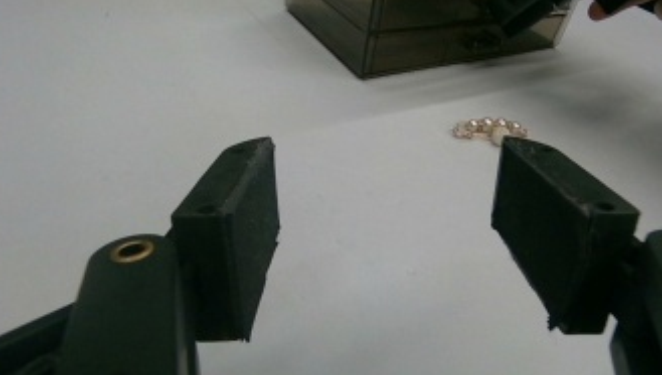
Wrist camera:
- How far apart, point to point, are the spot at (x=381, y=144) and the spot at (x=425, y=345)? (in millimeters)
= 135
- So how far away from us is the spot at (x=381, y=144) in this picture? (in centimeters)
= 27.3
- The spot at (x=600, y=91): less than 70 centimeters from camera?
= Yes
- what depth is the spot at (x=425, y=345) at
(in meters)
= 0.174
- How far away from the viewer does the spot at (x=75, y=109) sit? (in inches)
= 10.2
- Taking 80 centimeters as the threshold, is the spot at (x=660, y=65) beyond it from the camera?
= No
